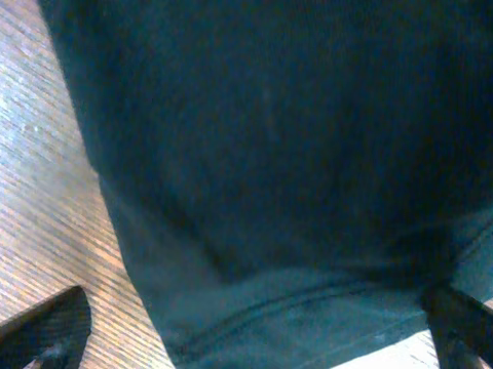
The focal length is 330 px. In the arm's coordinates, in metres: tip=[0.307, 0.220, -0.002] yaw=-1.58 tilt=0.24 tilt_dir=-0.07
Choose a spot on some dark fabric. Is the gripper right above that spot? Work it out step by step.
Dark fabric: at (331, 141)
Going straight down, the gripper lands at: (246, 295)
Gap right in the image ≈ 0.023 m
Gap up in the image ≈ 0.045 m
Image right, in the arm's axes = (cos(yaw), sin(yaw)) = (cos(-1.58), sin(-1.58)) = (-0.009, -1.000)
Image up, in the arm's axes = (-sin(yaw), cos(yaw)) = (1.000, -0.009)
Move = gap right * image right + gap up * image up = 0.023 * (-0.009, -1.000) + 0.045 * (1.000, -0.009) = (0.045, -0.023) m
New position = tip + move = (0.307, 0.220) + (0.045, -0.023) = (0.352, 0.197) m
Distance to move = sqrt(0.045^2 + (-0.023)^2) = 0.051 m
Lined up (within 0.02 m)? 0.051 >= 0.02, so no
